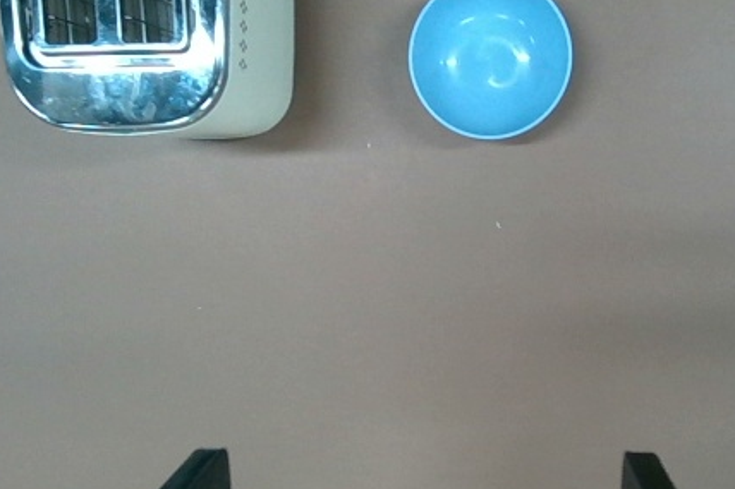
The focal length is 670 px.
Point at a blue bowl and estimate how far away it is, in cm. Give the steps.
Location: (490, 48)
Edge pixels: (409, 56), (570, 56)
Apparent span = 570 - 409 = 161 px
Actual span: about 13.6 cm
Depth = focal length * actual span / apparent span = 670 * 13.6 / 161 = 56.6 cm
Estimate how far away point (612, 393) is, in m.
0.633
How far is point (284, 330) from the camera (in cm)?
63.3
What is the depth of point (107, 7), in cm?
44.3
